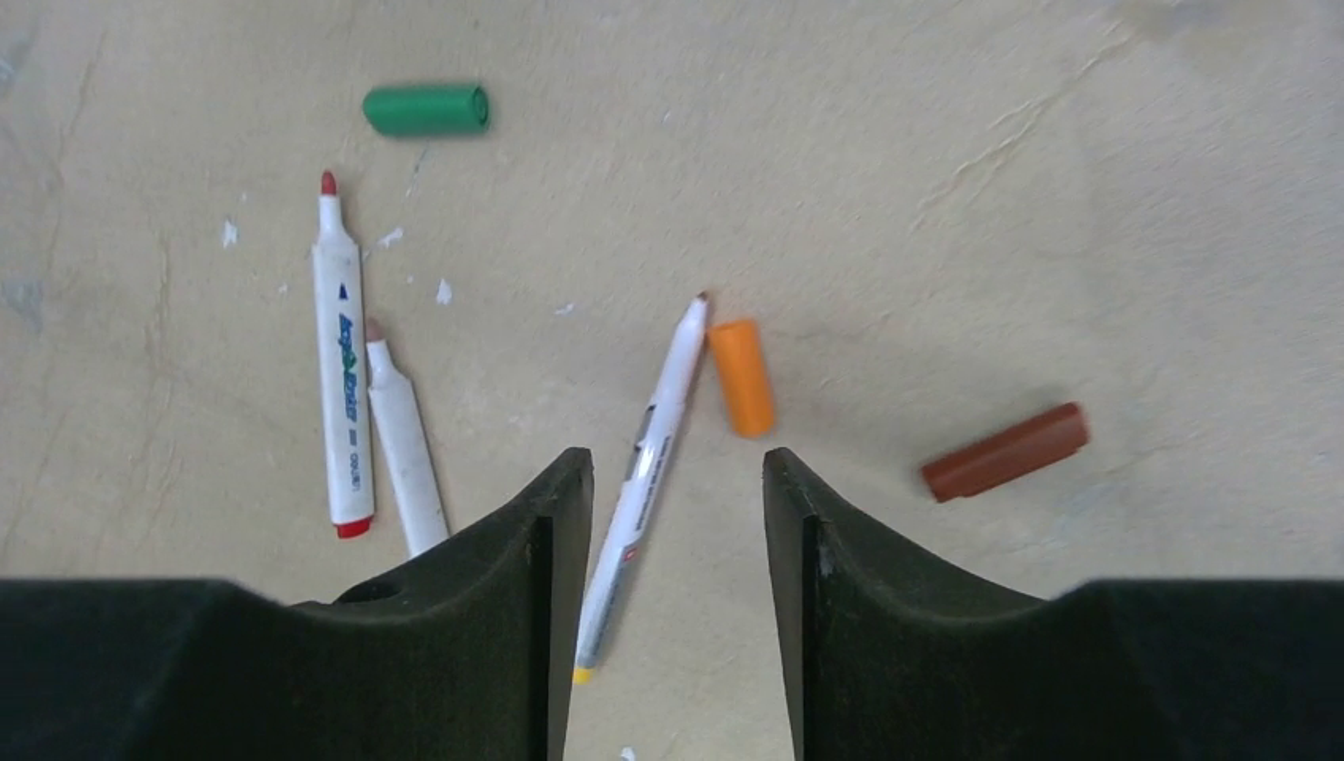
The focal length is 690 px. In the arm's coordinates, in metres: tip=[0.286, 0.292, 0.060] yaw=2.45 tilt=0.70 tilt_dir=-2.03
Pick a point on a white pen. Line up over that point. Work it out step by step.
White pen: at (664, 411)
Going straight down, the gripper lands at: (710, 410)
Gap right in the image ≈ -0.011 m
Gap up in the image ≈ 0.001 m
Image right, in the arm's axes = (cos(yaw), sin(yaw)) = (cos(2.45), sin(2.45)) = (-0.770, 0.638)
Image up, in the arm's axes = (-sin(yaw), cos(yaw)) = (-0.638, -0.770)
Move = gap right × image right + gap up × image up = -0.011 × (-0.770, 0.638) + 0.001 × (-0.638, -0.770) = (0.008, -0.008) m
New position = tip + move = (0.286, 0.292) + (0.008, -0.008) = (0.294, 0.284) m
Distance to move = √(0.008² + (-0.008)²) = 0.011 m
Lined up before the move (within 0.02 m)? 0.011 < 0.02, so yes
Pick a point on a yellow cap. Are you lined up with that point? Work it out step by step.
Yellow cap: at (734, 336)
Going straight down, the gripper lands at: (710, 410)
Gap right in the image ≈ 0.007 m
Gap up in the image ≈ 0.023 m
Image right, in the arm's axes = (cos(yaw), sin(yaw)) = (cos(2.45), sin(2.45)) = (-0.770, 0.638)
Image up, in the arm's axes = (-sin(yaw), cos(yaw)) = (-0.638, -0.770)
Move = gap right × image right + gap up × image up = 0.007 × (-0.770, 0.638) + 0.023 × (-0.638, -0.770) = (-0.020, -0.013) m
New position = tip + move = (0.286, 0.292) + (-0.020, -0.013) = (0.266, 0.279) m
Distance to move = √((-0.020)² + (-0.013)²) = 0.024 m
Lined up (within 0.02 m)? 0.024 ≥ 0.02, so no
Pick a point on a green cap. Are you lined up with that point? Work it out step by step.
Green cap: at (408, 110)
Going straight down, the gripper lands at: (710, 410)
Gap right in the image ≈ -0.080 m
Gap up in the image ≈ 0.082 m
Image right, in the arm's axes = (cos(yaw), sin(yaw)) = (cos(2.45), sin(2.45)) = (-0.770, 0.638)
Image up, in the arm's axes = (-sin(yaw), cos(yaw)) = (-0.638, -0.770)
Move = gap right × image right + gap up × image up = -0.080 × (-0.770, 0.638) + 0.082 × (-0.638, -0.770) = (0.009, -0.114) m
New position = tip + move = (0.286, 0.292) + (0.009, -0.114) = (0.295, 0.178) m
Distance to move = √(0.009² + (-0.114)²) = 0.114 m
Lined up (within 0.02 m)? 0.114 ≥ 0.02, so no
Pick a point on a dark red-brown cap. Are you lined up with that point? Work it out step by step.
Dark red-brown cap: at (1043, 439)
Going straight down, the gripper lands at: (710, 410)
Gap right in the image ≈ 0.087 m
Gap up in the image ≈ -0.002 m
Image right, in the arm's axes = (cos(yaw), sin(yaw)) = (cos(2.45), sin(2.45)) = (-0.770, 0.638)
Image up, in the arm's axes = (-sin(yaw), cos(yaw)) = (-0.638, -0.770)
Move = gap right × image right + gap up × image up = 0.087 × (-0.770, 0.638) + (-0.002) × (-0.638, -0.770) = (-0.066, 0.057) m
New position = tip + move = (0.286, 0.292) + (-0.066, 0.057) = (0.220, 0.349) m
Distance to move = √((-0.066)² + 0.057²) = 0.087 m
Lined up (within 0.02 m)? 0.087 ≥ 0.02, so no
